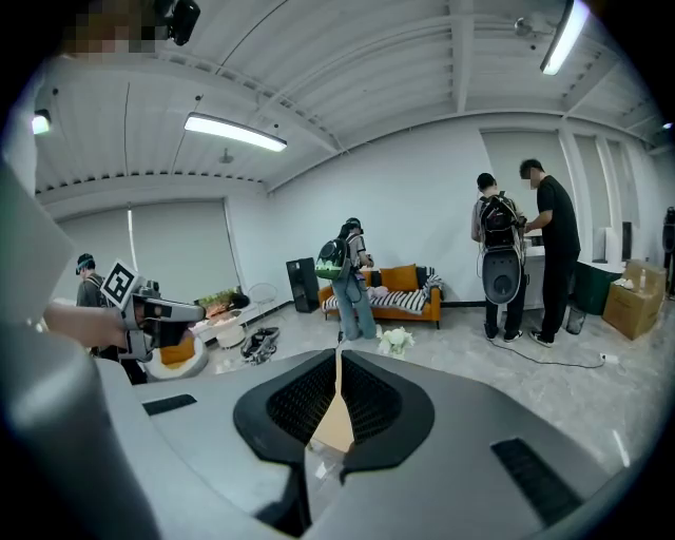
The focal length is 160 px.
When the flowers seen at 396,341 and point 457,166 are compared by distance to the camera, the closer is the flowers seen at 396,341.
When point 336,208 and point 266,239 are compared by distance to the camera, the closer is point 336,208.
When point 271,205 and point 205,244 are compared by distance to the camera, the closer is point 205,244.
